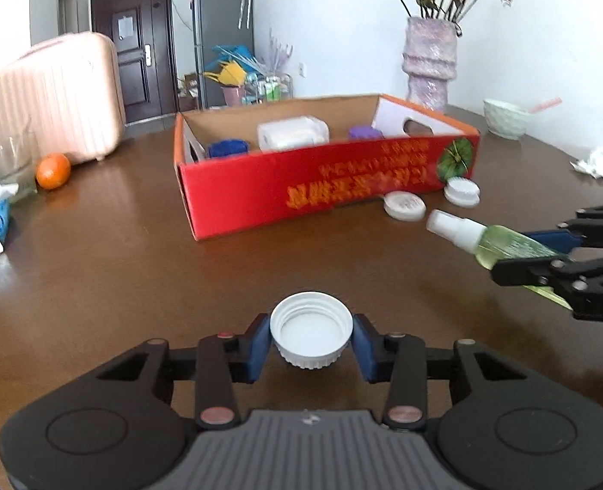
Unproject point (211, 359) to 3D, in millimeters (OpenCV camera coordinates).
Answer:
(-26, 33, 86)

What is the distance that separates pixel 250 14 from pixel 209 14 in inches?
15.40

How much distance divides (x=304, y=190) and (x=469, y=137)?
20.0 centimetres

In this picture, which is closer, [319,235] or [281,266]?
[281,266]

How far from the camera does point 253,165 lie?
0.817ft

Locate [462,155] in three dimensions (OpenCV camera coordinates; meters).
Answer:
(0.182, -0.101, 0.322)

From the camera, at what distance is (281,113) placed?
0.450m

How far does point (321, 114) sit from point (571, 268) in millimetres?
423

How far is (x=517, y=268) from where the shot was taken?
164 mm

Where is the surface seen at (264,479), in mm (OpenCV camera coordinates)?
(-6, 38, 42)

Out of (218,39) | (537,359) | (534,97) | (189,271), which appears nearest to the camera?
(537,359)

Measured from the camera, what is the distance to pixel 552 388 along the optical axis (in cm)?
5.5

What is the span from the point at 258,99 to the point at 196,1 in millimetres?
1402

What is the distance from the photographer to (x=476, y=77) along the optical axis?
2.368 feet

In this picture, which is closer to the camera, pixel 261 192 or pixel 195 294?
pixel 195 294

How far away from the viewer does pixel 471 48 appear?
0.694 meters

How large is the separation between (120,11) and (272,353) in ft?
16.281

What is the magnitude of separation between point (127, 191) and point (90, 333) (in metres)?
0.235

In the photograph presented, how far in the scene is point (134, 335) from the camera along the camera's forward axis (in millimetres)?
188

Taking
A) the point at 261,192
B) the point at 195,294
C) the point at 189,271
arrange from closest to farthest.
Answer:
the point at 195,294
the point at 189,271
the point at 261,192

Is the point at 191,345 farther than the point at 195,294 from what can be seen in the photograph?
No

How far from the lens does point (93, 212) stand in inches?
12.94

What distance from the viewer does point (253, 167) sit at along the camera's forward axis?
25.0 centimetres
